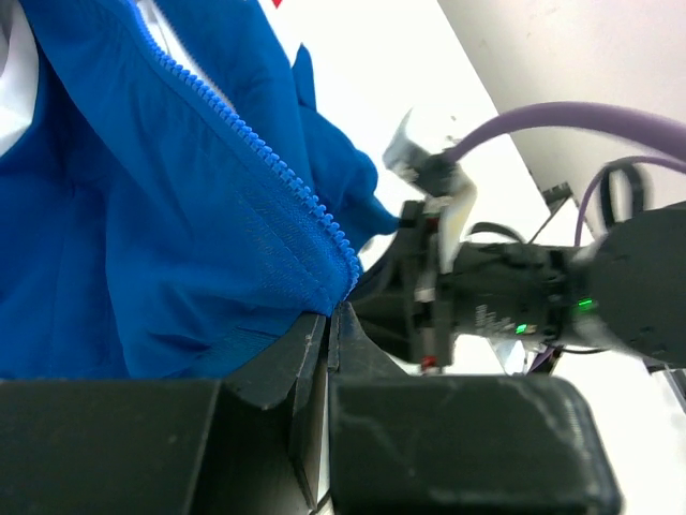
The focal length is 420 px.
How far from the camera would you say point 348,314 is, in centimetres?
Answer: 12.4 centimetres
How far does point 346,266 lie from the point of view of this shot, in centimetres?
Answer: 13.2 centimetres
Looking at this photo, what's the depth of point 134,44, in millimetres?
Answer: 146 millimetres
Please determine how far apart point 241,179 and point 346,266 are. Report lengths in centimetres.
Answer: 4.2 centimetres
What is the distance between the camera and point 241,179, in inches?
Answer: 5.1 inches
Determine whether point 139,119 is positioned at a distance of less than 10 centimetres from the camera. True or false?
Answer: False
